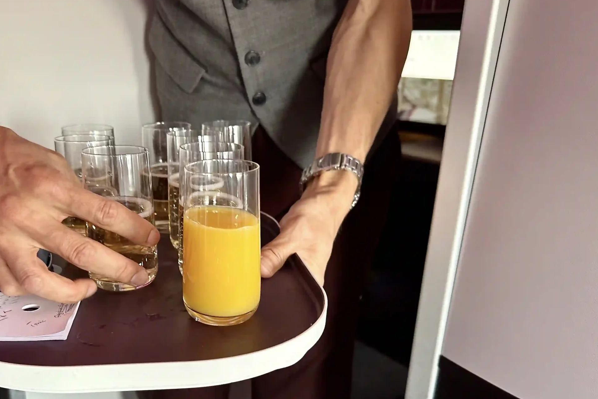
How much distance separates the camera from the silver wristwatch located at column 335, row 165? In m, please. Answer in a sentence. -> The camera depth at the silver wristwatch located at column 335, row 165 is 0.771 m.
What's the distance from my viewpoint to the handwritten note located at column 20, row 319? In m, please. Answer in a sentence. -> The estimated depth of the handwritten note located at column 20, row 319 from the camera is 0.626 m.
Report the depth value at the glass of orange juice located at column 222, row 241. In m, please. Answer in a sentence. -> The glass of orange juice located at column 222, row 241 appears at a camera distance of 0.611 m.
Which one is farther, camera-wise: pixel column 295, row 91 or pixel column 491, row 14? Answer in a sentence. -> Seen from the camera, of pixel column 295, row 91 and pixel column 491, row 14 the further one is pixel column 295, row 91.
